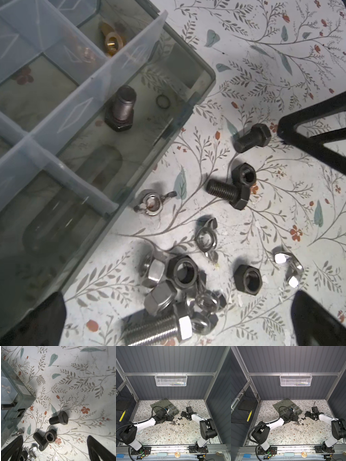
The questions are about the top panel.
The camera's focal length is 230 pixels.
The containers @ (78, 111) within 200 mm of the fingers' ends? Answer in JSON.
Answer:
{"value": true}
